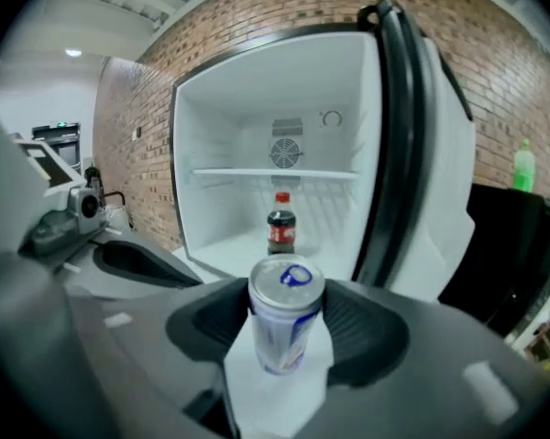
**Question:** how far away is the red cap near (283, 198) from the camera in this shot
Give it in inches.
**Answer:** 10.7 in

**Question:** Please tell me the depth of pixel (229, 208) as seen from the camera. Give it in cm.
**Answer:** 45.8 cm

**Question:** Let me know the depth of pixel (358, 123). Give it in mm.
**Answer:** 194 mm

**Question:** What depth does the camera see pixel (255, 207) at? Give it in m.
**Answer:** 0.478 m

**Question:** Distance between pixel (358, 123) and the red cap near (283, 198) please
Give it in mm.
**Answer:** 192 mm

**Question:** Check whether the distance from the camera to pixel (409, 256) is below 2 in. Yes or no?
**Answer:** no

